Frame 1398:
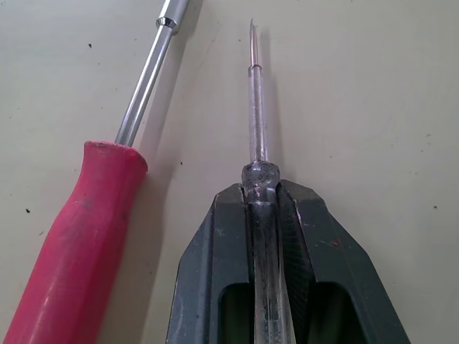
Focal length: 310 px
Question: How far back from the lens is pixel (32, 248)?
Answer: 4.0 inches

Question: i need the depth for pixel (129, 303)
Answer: 3.6 inches

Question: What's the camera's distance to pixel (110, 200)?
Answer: 3.7 inches

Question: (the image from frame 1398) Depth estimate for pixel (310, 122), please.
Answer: 4.5 inches

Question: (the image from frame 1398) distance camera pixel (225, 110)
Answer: 4.6 inches

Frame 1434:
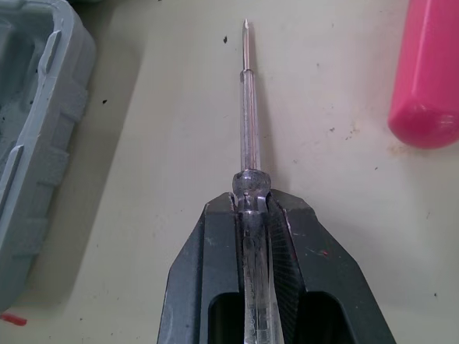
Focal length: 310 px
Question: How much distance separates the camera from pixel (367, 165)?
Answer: 3.9 inches

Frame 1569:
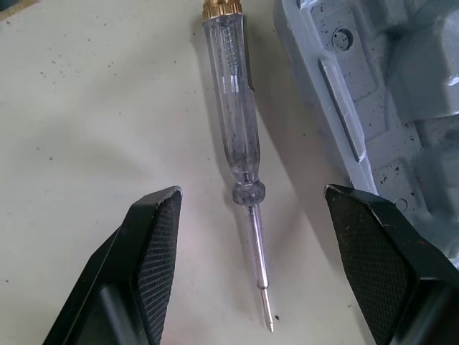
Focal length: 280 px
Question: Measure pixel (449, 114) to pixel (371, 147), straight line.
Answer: 1.0 inches

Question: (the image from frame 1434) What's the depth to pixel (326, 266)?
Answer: 2.5 inches

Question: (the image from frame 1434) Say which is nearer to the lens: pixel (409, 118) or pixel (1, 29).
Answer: pixel (409, 118)

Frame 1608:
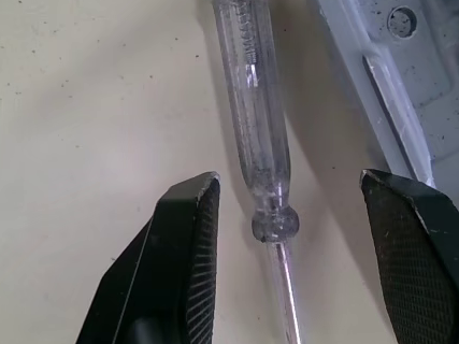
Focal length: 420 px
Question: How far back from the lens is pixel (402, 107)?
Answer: 3.6 inches

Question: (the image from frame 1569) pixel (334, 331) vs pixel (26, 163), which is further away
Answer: pixel (334, 331)

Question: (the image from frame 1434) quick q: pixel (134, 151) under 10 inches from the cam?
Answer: yes

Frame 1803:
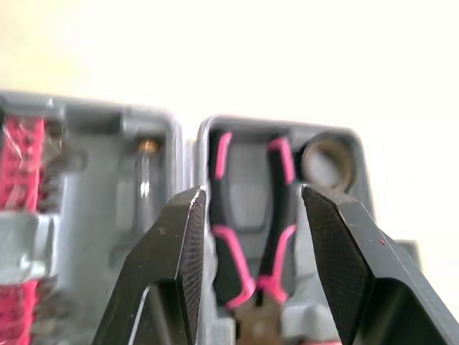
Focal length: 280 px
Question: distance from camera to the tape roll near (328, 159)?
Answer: 7.9 inches

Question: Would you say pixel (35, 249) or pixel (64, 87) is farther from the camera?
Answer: pixel (64, 87)

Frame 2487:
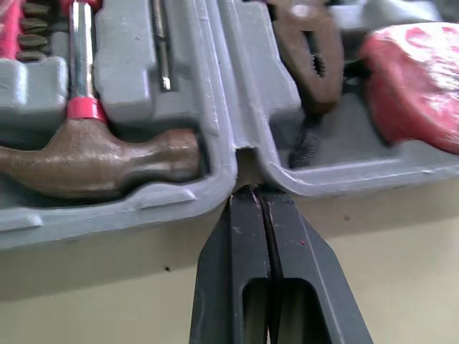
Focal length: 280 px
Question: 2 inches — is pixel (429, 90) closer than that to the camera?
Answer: no

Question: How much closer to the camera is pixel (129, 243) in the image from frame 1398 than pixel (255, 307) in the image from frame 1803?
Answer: 2.2 inches

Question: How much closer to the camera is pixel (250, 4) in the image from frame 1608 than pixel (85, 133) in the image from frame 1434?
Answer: 0.8 inches

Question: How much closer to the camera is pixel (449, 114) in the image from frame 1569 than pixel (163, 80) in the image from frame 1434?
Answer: 1.0 inches

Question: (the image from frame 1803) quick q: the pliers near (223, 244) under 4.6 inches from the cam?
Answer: no

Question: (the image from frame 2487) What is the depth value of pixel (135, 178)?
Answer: 3.5 inches

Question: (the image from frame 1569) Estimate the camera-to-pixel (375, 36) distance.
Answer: 3.8 inches

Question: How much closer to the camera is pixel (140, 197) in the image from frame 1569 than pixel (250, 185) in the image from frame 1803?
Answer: 2.8 inches

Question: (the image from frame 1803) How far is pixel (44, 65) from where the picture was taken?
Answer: 6.5 inches

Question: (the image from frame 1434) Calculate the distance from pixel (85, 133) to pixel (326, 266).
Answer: 4.0 inches

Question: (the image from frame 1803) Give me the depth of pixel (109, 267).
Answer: 5.7 inches

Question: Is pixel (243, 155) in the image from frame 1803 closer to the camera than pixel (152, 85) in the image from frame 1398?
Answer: no

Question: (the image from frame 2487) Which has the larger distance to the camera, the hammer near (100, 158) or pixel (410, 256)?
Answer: pixel (410, 256)

